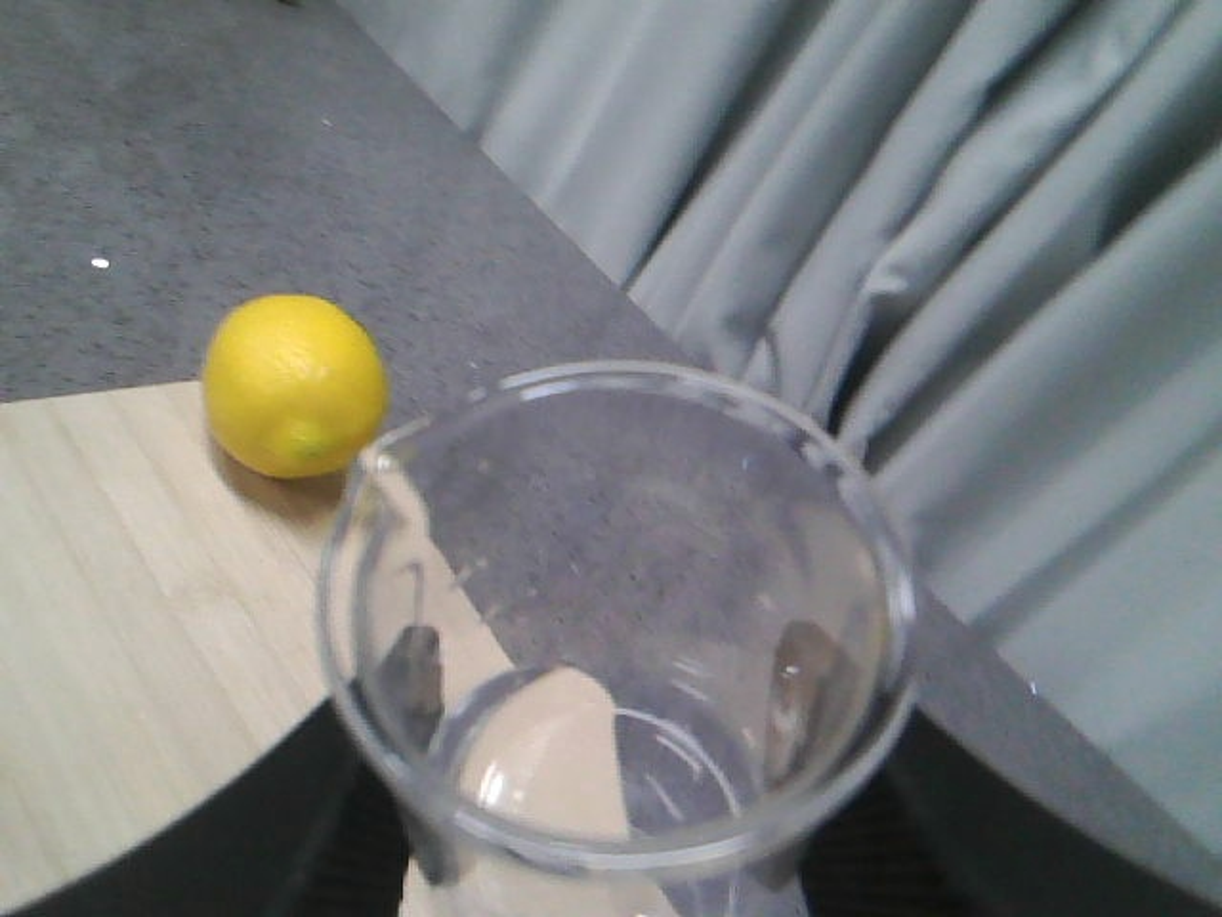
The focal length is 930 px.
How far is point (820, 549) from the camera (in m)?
0.10
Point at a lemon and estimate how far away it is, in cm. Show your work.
Position in the image: (294, 373)
Endpoints: (295, 295), (295, 476)
Span in pixels = 476 − 295 = 181 px
Physical span ≈ 7.0 cm
Depth = focal length × physical span ÷ span in pixels = 930 × 7.0 ÷ 181 = 36.0 cm
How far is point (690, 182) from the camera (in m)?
0.67
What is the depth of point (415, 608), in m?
0.10
